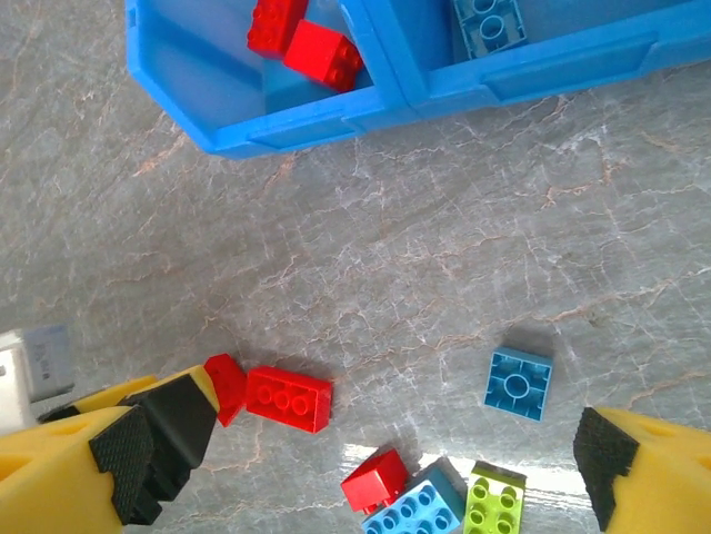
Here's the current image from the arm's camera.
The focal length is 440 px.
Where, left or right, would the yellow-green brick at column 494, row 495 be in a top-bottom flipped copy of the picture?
right
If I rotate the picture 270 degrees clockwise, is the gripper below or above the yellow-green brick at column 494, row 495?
below
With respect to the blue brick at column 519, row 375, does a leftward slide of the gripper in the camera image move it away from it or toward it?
away from it
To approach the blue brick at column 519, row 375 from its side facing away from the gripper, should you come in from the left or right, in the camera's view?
right
